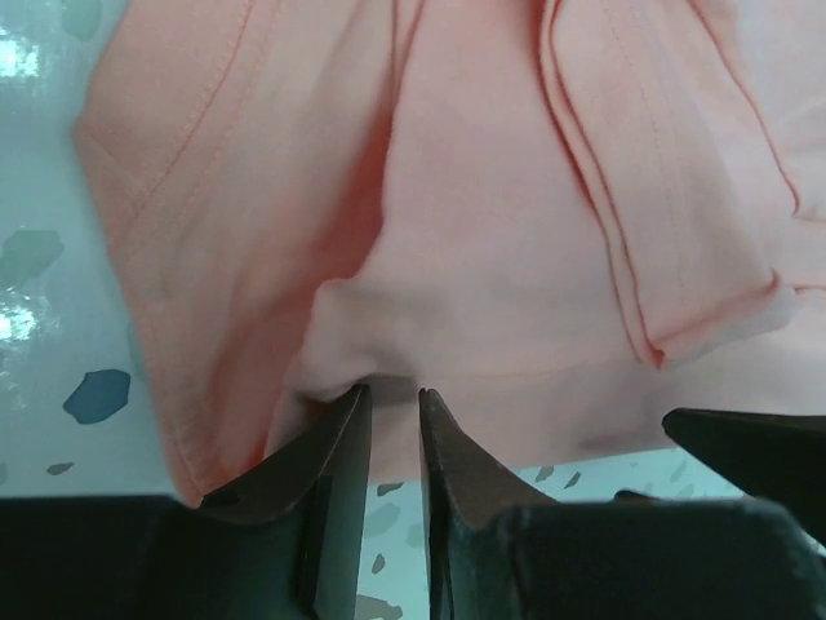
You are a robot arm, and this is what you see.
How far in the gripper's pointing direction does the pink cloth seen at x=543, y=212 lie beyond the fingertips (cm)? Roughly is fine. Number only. 4
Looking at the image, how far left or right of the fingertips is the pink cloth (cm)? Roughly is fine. right by 5
